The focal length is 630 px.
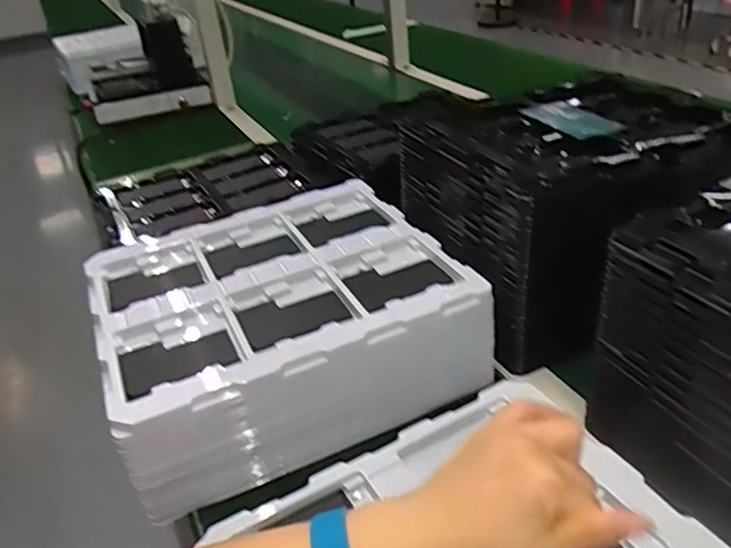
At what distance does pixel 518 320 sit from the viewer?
556mm

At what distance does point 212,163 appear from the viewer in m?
0.912

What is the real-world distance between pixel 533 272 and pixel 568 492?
9.86 inches

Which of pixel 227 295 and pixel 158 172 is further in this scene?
pixel 158 172

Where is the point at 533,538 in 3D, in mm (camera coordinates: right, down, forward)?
(83, 131, 310)

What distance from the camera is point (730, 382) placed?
376 millimetres

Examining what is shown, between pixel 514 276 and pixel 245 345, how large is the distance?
23.3cm

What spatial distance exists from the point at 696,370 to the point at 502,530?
0.179 meters

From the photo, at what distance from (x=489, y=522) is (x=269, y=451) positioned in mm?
237

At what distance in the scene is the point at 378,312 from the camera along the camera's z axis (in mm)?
528

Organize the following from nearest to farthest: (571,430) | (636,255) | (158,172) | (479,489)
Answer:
(479,489)
(571,430)
(636,255)
(158,172)

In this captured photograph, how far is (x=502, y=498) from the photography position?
31.4cm

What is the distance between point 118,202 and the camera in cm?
80.8

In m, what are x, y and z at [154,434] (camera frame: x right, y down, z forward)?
(-0.153, 0.116, 0.455)

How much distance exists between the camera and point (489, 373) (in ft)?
1.886

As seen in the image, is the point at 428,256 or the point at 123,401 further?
the point at 428,256

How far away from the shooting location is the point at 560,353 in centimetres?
58.4

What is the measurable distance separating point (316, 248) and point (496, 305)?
0.187m

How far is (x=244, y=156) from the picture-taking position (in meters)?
0.917

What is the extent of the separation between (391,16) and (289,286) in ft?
3.559

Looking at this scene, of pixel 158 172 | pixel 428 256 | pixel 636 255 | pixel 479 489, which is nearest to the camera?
pixel 479 489

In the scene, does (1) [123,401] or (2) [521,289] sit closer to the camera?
(1) [123,401]

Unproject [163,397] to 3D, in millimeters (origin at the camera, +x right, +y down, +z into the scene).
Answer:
(-150, 92, 466)
